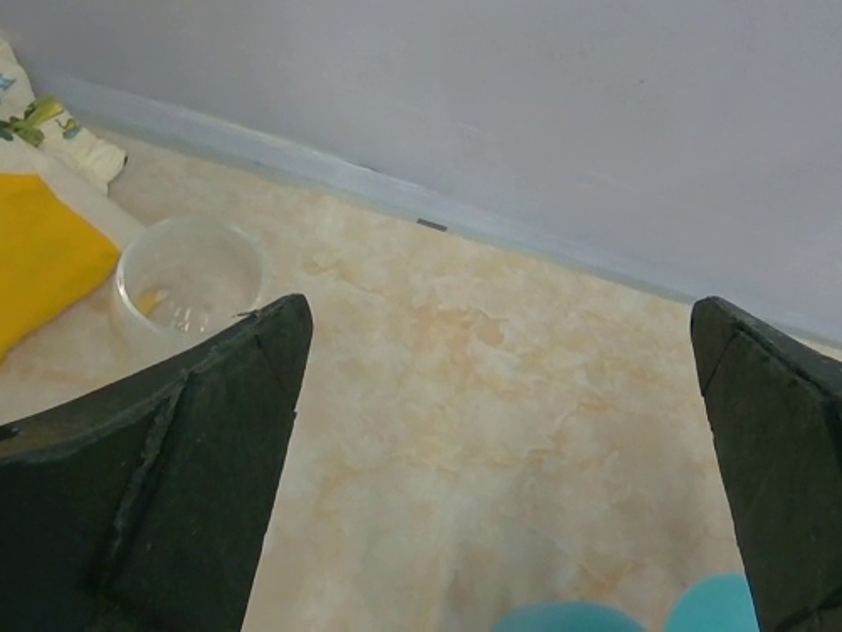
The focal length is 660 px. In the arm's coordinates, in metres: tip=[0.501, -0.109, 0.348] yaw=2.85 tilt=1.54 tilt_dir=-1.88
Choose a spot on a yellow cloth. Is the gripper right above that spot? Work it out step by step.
Yellow cloth: pixel (31, 258)
Spot straight below the gripper: (289, 570)
Gap right in the image ~ -0.184 m
Gap up in the image ~ 0.141 m
Image right, in the arm's axes = (cos(yaw), sin(yaw)) = (cos(2.85), sin(2.85)) = (-0.958, 0.287)
Image up, in the arm's axes = (-sin(yaw), cos(yaw)) = (-0.287, -0.958)
Move = gap right * image right + gap up * image up = -0.184 * (-0.958, 0.287) + 0.141 * (-0.287, -0.958) = (0.136, -0.188) m
Goal = tip + move = (0.501, -0.109) + (0.136, -0.188) = (0.637, -0.297) m
Distance to move = sqrt(0.136**2 + (-0.188)**2) = 0.232 m
Lined up (within 0.02 m)? 0.232 >= 0.02, so no
